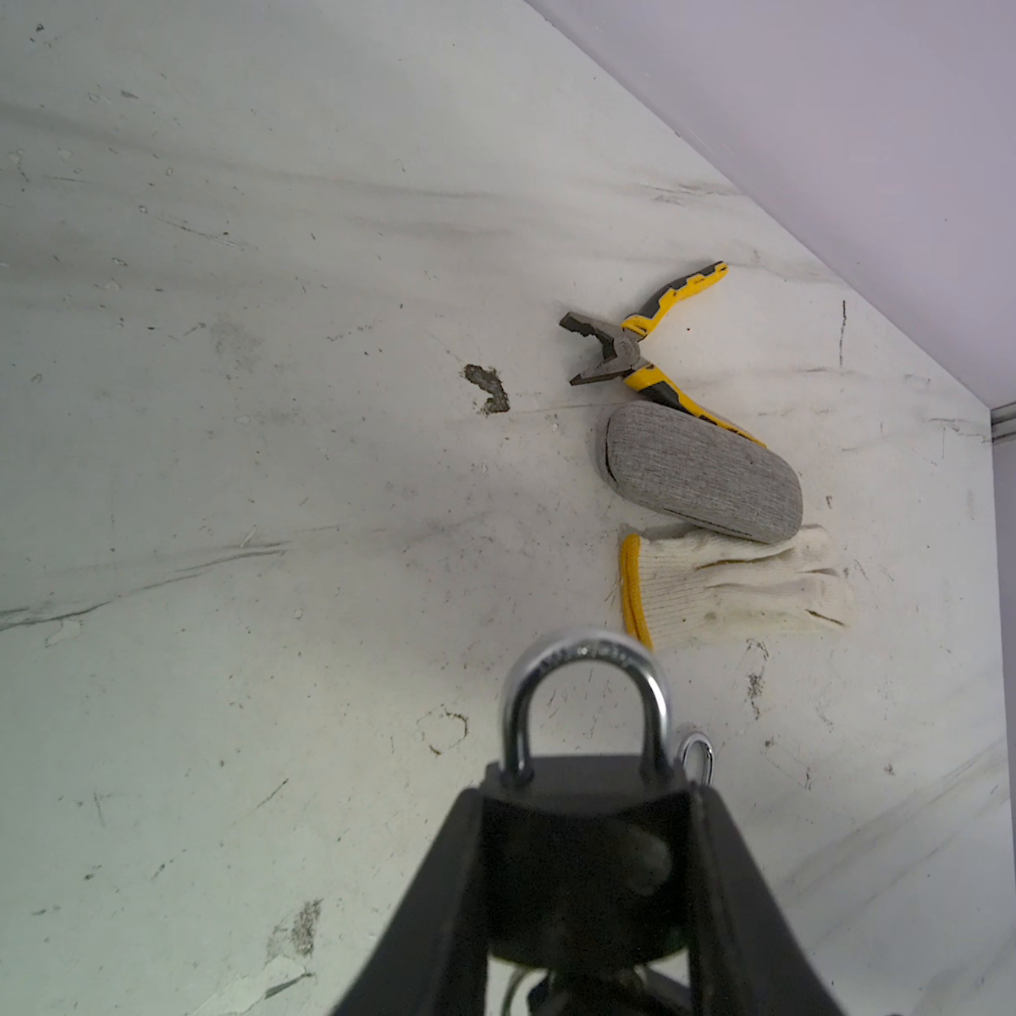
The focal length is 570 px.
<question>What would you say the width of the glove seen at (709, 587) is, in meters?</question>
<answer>0.064</answer>
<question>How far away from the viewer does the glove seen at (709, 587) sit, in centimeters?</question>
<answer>36.4</answer>
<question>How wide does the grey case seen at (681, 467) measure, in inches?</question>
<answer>2.4</answer>
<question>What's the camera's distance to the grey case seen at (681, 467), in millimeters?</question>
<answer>342</answer>
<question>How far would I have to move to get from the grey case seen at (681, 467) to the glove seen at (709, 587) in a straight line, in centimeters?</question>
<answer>7.6</answer>
